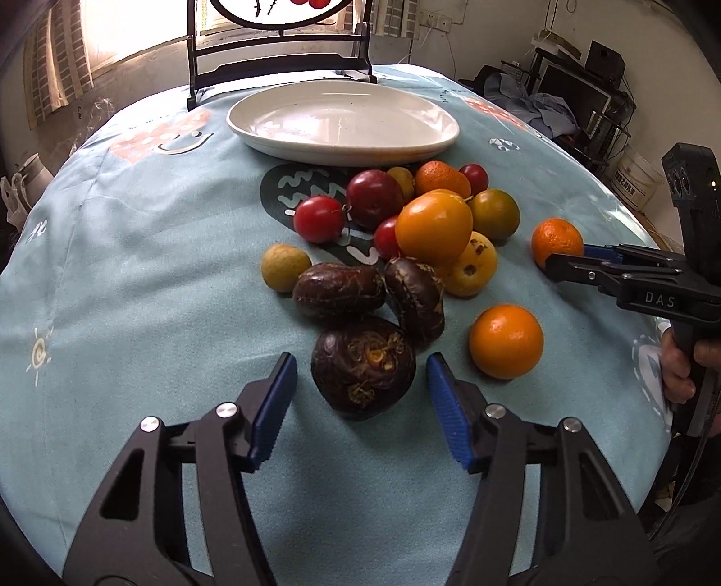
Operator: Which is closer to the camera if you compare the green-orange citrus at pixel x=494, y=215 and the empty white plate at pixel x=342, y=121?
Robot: green-orange citrus
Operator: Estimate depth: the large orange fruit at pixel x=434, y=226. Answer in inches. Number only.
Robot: 5
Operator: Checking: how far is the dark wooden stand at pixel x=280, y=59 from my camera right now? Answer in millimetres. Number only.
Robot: 383
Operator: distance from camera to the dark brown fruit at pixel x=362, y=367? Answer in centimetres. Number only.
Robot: 10
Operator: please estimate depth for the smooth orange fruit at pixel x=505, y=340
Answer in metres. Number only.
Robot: 0.11
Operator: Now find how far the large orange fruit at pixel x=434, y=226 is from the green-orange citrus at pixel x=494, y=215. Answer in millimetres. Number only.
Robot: 87
